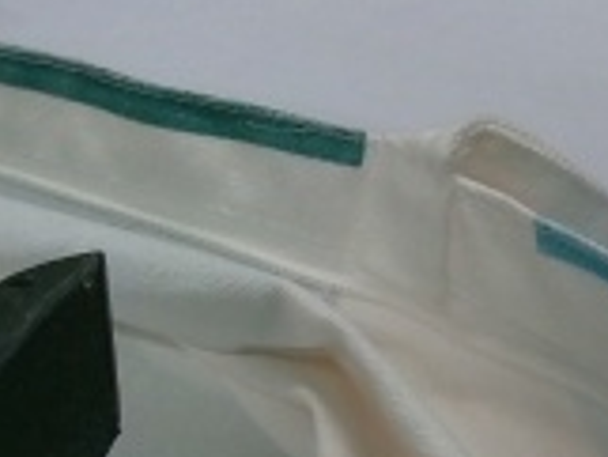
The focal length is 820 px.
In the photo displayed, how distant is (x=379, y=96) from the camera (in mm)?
316

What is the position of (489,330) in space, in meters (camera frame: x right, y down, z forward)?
(0.035, 0.019, 0.152)

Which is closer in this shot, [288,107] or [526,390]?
[526,390]

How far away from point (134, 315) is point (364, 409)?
0.052 m

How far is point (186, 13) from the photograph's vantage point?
1.227ft

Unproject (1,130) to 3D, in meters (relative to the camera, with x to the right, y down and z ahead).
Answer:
(-0.070, -0.023, 0.196)

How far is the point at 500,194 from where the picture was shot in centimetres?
14.5

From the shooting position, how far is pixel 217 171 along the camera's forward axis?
180 millimetres

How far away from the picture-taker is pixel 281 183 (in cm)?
17.4

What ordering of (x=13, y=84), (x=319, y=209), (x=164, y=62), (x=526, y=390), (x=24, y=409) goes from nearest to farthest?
(x=24, y=409) < (x=526, y=390) < (x=319, y=209) < (x=13, y=84) < (x=164, y=62)

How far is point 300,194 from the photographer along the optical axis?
0.173 m

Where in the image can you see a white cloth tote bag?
(194, 356)

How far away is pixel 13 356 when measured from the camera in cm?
7.7

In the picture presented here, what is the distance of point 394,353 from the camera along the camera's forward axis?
167mm

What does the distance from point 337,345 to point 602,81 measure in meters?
0.220

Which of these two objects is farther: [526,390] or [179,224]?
[179,224]

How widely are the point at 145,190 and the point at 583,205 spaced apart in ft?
0.313

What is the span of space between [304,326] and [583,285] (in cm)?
5.4
